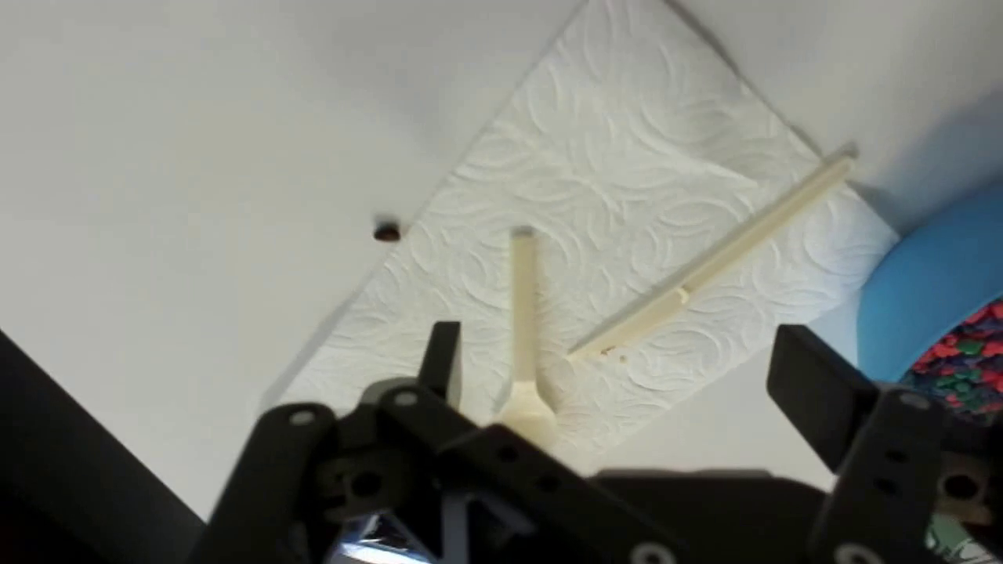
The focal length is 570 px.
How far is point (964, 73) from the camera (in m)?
0.20
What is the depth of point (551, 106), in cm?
20.2
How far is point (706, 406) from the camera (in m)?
0.32
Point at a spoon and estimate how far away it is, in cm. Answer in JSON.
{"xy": [525, 312], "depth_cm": 26.5}
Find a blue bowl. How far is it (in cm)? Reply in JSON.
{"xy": [916, 285], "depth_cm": 21.7}
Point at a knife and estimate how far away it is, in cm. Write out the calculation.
Location: (729, 255)
Edges: (589, 355), (853, 163)
Size in the image = √((853 − 589)² + (355 − 163)²) = 326 px
True size ≈ 13.9 cm
Depth = focal length × true size ÷ size in the image = 570 × 13.9 ÷ 326 = 24.3 cm
